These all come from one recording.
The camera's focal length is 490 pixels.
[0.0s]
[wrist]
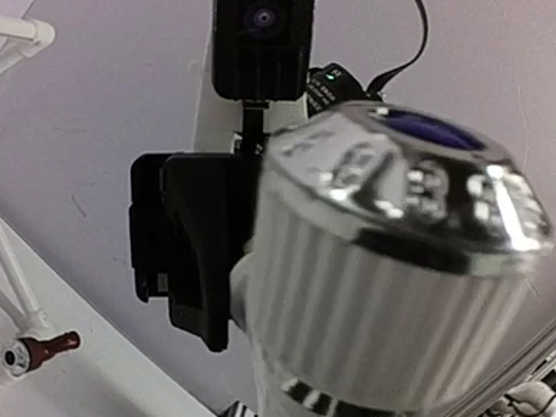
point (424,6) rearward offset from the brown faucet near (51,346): 0.201 metres.
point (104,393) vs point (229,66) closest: Point (229,66).
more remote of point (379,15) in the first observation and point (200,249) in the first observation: Point (379,15) in the first observation.
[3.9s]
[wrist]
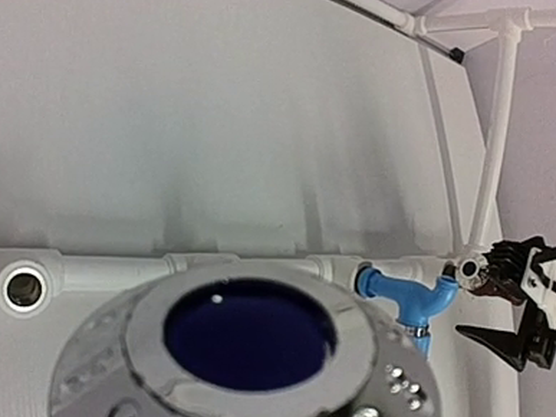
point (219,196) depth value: 0.446 metres.
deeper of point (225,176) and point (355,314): Point (225,176).
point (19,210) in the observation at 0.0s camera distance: 0.809 metres.
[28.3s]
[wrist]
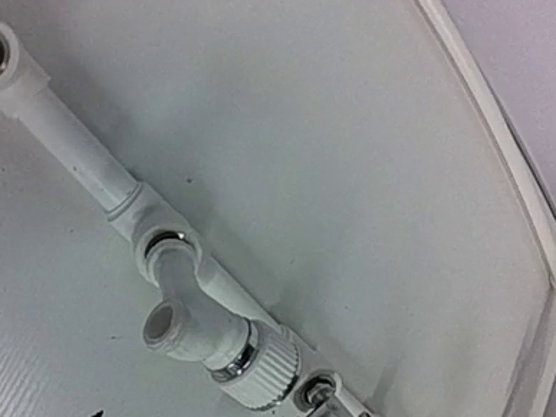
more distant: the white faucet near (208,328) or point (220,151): Point (220,151).
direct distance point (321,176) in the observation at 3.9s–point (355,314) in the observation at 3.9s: 0.472 metres.
